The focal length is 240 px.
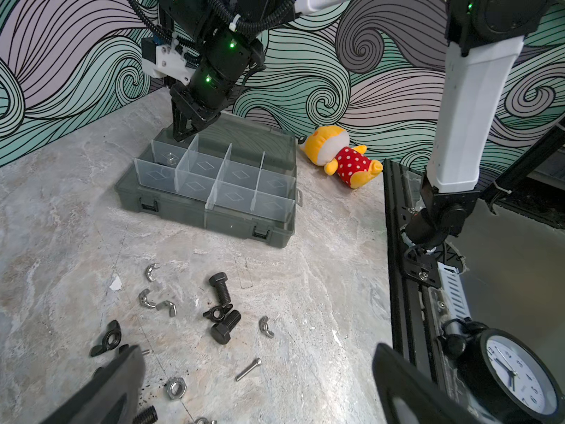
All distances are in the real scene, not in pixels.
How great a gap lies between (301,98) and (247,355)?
0.64 meters

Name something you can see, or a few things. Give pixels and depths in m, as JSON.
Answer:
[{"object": "thin screw", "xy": [252, 366], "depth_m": 0.290}, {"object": "loose hex nut", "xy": [176, 388], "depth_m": 0.253}]

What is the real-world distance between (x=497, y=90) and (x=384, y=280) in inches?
11.47

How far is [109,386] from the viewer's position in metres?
0.07

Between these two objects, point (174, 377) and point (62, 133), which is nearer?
point (174, 377)

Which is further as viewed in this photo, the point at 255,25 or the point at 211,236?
the point at 211,236

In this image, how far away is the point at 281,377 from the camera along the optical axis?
0.29 m

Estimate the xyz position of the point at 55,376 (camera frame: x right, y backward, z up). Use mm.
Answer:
(-243, -227, -164)

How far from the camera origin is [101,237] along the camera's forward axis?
1.122ft

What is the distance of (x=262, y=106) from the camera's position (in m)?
0.75

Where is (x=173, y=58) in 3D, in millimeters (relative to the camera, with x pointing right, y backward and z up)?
(-162, -339, 211)

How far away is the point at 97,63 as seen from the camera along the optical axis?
0.52m

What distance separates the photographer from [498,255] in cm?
57.7

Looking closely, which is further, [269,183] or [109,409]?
[269,183]

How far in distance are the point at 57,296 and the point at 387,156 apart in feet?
2.66

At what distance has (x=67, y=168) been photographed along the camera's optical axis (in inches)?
16.16

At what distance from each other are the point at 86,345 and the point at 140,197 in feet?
0.67

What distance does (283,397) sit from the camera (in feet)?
0.92
